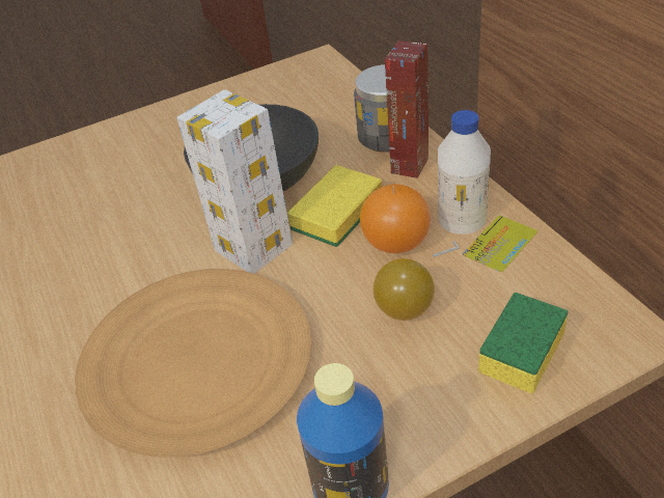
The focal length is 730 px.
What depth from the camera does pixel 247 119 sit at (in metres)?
0.76

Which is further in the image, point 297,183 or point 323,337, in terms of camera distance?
point 297,183

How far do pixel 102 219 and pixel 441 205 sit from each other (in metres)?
0.46

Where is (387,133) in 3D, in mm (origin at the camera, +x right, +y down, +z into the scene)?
(76, -159, 1000)

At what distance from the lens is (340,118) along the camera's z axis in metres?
1.10

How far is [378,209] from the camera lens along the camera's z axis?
2.723 ft

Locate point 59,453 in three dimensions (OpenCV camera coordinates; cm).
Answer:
(-26.8, 20.2, 71.4)

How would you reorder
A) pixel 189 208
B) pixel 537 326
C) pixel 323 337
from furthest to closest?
1. pixel 189 208
2. pixel 323 337
3. pixel 537 326

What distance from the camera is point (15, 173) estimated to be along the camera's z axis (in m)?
1.08

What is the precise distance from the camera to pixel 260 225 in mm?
844

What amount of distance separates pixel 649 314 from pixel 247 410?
0.43 metres

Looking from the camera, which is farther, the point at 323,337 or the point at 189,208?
the point at 189,208

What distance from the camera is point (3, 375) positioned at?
31.33 inches

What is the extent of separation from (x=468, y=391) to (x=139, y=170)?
1.941ft

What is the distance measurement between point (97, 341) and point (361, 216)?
0.33m

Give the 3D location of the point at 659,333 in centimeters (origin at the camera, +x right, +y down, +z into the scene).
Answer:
(33.8, 8.7, 74.9)

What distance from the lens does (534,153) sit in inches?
56.63

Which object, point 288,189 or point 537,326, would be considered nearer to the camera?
point 537,326

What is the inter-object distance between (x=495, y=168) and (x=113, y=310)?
100.8 centimetres

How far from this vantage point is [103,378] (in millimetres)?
764

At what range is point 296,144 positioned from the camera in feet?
3.36

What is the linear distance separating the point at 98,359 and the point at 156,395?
84 millimetres

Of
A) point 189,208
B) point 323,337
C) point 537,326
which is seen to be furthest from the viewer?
point 189,208
